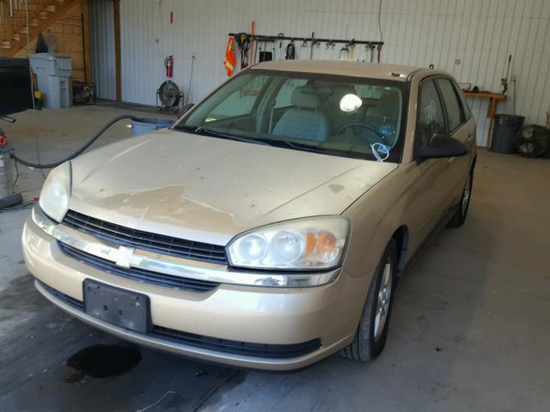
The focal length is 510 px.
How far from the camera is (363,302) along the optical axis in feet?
6.70

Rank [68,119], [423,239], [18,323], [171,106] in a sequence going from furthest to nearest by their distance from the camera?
[171,106]
[68,119]
[423,239]
[18,323]

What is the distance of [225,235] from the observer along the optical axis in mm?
1810

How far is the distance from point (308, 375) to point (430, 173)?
4.31 ft

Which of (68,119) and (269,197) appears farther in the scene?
(68,119)

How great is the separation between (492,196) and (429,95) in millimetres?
3221

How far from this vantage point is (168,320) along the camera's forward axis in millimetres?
1802

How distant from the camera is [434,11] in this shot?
9.41 m

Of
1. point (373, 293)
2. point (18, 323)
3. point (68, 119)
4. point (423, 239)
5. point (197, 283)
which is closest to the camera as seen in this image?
point (197, 283)

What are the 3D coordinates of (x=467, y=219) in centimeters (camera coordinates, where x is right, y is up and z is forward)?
(186, -13, 491)

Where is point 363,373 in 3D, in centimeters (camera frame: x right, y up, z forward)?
(41, -77, 232)

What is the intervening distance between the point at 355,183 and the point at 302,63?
1.42 metres

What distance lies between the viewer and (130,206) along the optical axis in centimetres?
198

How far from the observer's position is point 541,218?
509cm

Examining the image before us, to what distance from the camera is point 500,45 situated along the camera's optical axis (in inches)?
356

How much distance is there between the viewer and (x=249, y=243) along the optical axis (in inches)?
71.2

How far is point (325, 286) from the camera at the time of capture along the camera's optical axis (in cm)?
180

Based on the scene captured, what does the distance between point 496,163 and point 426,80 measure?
5.47 meters

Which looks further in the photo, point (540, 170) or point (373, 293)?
point (540, 170)

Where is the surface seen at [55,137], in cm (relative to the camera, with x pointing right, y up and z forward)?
(-332, 103, 767)

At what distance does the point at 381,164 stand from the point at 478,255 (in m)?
1.91

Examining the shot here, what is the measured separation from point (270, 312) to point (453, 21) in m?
9.05

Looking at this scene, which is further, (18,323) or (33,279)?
(33,279)
